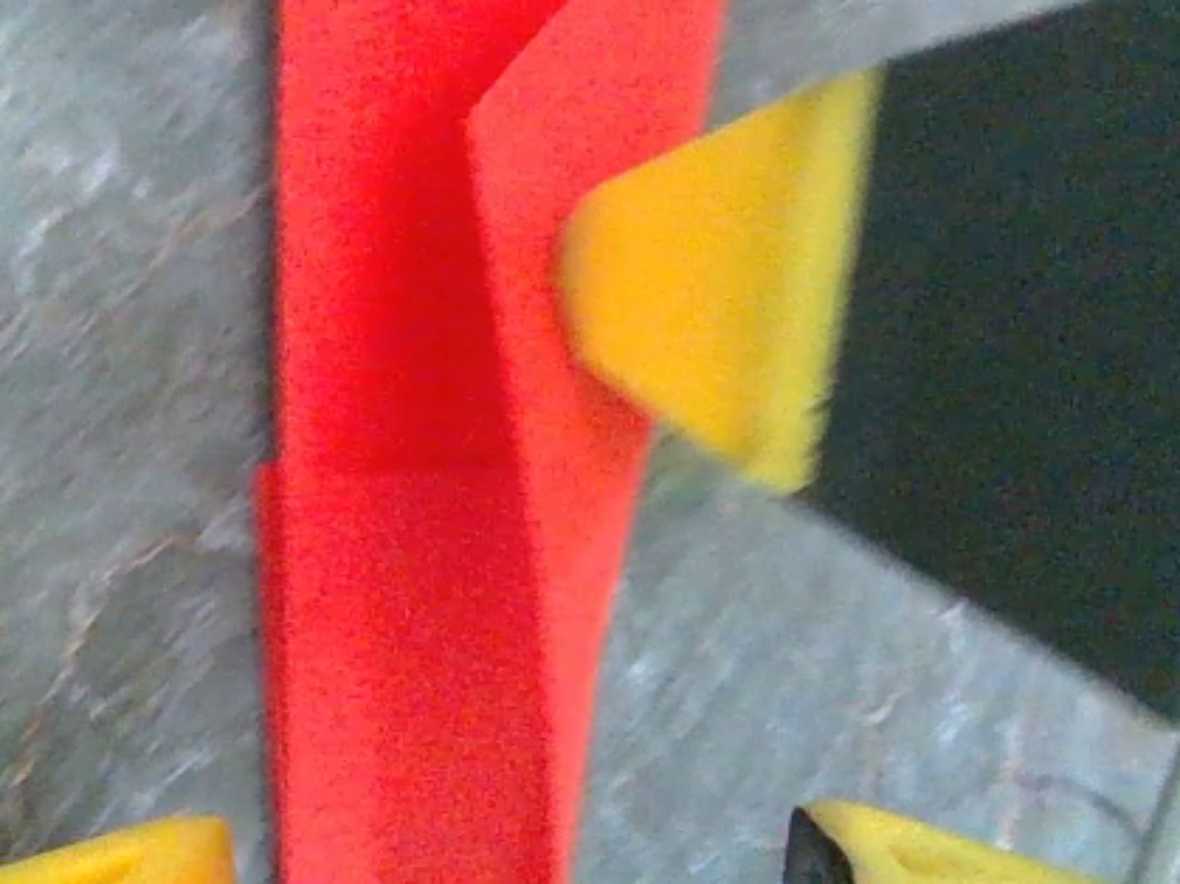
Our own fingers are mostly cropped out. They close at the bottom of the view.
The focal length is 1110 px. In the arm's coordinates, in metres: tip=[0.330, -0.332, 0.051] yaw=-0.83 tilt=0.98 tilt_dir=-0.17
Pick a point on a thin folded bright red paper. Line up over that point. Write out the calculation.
Thin folded bright red paper: pixel (409, 705)
Spot straight below the gripper: (275, 807)
Error right in the image: about 0.017 m
Error up in the image: about 0.009 m
Image right, in the arm's axes = (cos(yaw), sin(yaw)) = (cos(-0.83), sin(-0.83)) = (0.675, -0.738)
Image up, in the arm's axes = (-sin(yaw), cos(yaw)) = (0.738, 0.675)
Move = error right * image right + error up * image up = 0.017 * (0.675, -0.738) + 0.009 * (0.738, 0.675) = (0.018, -0.006) m
Goal = tip + move = (0.330, -0.332) + (0.018, -0.006) = (0.348, -0.338) m
Distance to move = sqrt(0.018^2 + (-0.006)^2) = 0.019 m
Lined up already (within 0.02 m)? 0.019 < 0.02, so yes
